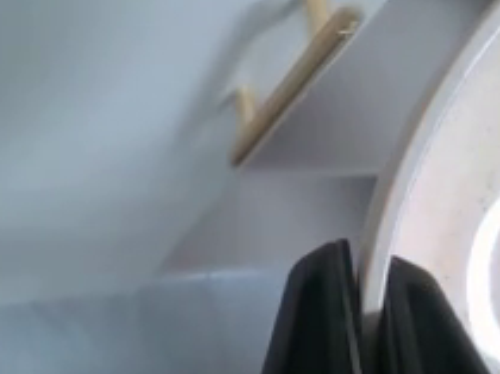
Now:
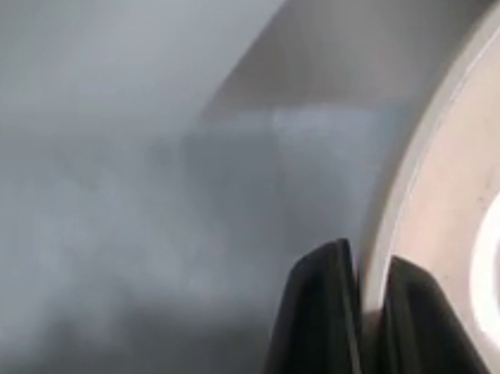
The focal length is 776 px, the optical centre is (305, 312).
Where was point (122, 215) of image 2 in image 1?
[86, 354]
